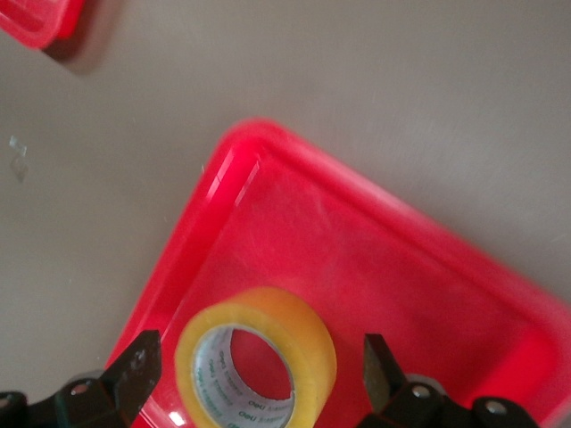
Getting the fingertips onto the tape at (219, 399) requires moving 4.2 centimeters to the left, 9.5 centimeters down and 9.3 centimeters forward.
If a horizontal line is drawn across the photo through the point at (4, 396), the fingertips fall above it.
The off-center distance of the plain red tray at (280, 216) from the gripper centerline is 0.6 centimeters to the right.
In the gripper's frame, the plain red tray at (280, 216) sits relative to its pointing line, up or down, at 4.6 centimeters up.
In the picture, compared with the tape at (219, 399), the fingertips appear higher.
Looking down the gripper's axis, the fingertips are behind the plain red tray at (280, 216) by 11.7 centimeters.
